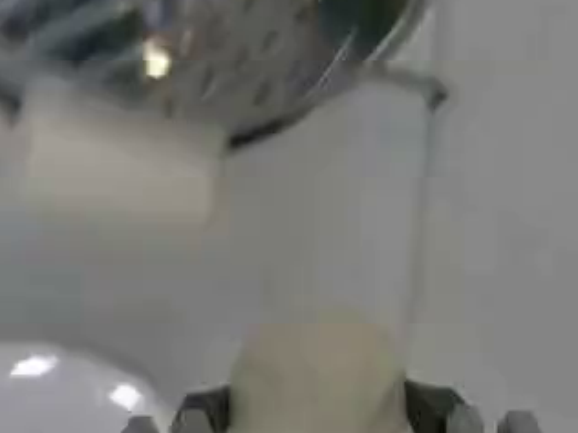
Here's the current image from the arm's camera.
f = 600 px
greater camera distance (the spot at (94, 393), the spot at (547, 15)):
spot at (547, 15)
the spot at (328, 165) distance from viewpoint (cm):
52.4
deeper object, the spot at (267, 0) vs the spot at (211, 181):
spot at (267, 0)
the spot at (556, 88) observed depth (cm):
58.5
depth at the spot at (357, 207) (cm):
53.1
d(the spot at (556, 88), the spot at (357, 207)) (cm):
23.8
